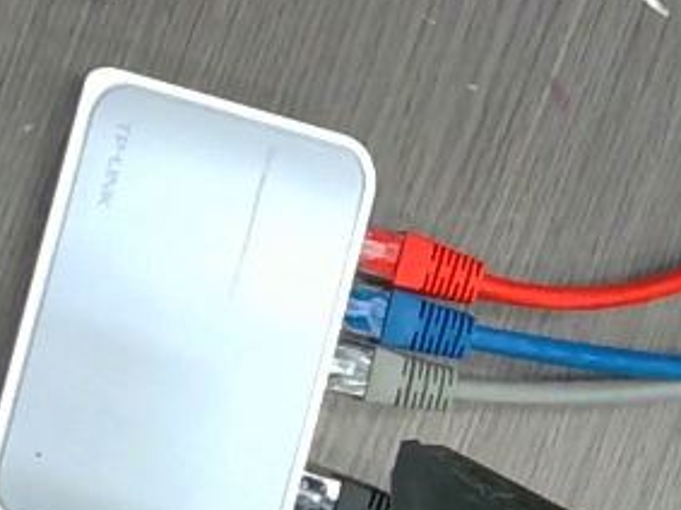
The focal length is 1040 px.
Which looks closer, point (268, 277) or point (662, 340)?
point (268, 277)

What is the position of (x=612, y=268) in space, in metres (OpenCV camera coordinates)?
(0.067, 0.004, 0.288)

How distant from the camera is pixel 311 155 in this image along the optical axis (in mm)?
239

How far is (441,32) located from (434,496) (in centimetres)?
16.4

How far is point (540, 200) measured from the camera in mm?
282

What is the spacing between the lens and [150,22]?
9.90 inches

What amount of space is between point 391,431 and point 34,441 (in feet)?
0.304

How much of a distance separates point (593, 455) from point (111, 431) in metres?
0.129

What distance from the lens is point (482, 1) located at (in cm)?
28.0

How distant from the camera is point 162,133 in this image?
0.228m

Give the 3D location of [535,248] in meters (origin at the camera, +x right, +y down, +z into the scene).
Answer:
(0.047, -0.001, 0.281)

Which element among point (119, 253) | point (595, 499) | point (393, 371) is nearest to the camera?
point (119, 253)

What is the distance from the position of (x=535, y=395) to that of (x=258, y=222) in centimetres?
8.8

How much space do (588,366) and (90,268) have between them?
124 mm

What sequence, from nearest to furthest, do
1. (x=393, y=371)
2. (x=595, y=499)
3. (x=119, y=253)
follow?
(x=119, y=253) < (x=393, y=371) < (x=595, y=499)

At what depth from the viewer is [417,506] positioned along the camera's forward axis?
14.3 cm

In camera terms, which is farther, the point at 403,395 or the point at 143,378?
the point at 403,395

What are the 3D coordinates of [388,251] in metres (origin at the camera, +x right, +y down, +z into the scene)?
(0.010, -0.001, 0.254)

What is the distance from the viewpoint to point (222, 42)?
0.844 feet

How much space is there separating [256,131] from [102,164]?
0.035m

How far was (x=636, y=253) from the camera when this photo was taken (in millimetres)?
290

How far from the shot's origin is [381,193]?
0.881 ft

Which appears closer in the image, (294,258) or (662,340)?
(294,258)
